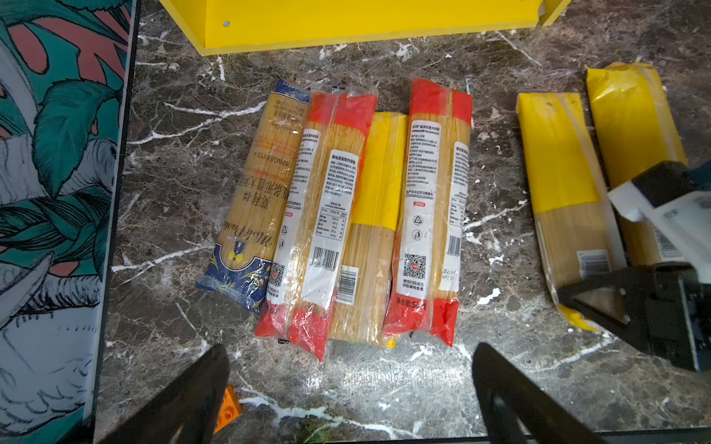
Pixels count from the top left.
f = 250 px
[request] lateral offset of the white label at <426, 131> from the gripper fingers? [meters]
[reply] 0.090 right
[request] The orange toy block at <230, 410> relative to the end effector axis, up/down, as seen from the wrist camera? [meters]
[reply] 0.220 down
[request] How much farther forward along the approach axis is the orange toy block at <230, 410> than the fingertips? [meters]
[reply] 0.093
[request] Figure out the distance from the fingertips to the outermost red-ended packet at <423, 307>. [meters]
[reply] 0.184
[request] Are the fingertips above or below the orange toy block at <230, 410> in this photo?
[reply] above
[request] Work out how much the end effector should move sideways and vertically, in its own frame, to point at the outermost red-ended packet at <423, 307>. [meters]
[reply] 0.077 right; 0.109 down
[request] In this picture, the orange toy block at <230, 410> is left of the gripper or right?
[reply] left
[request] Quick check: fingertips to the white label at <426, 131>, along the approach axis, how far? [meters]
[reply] 0.240
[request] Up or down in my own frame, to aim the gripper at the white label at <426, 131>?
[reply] up
